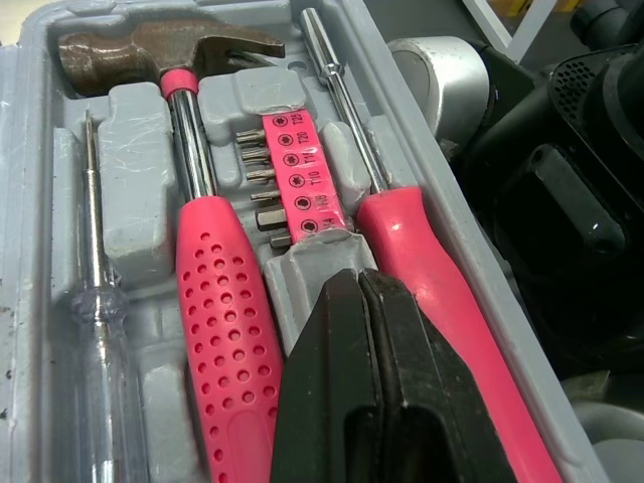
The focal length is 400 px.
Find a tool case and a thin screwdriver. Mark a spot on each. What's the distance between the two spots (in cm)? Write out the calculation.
Tool case: at (41, 108), depth ≈ 11.3 cm
Thin screwdriver: at (392, 220), depth ≈ 10.7 cm
Difference across the image ≈ 10.6 cm
Depth difference = 11.3 − 10.7 = 0.6 cm
Distance = √(difference across the image² + depth difference²) = √(10.6² + 0.6²) = 10.6 cm
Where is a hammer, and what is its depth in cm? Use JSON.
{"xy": [228, 329], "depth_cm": 9.1}
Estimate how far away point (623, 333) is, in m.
0.180
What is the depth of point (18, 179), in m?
0.099
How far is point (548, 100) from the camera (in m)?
0.188
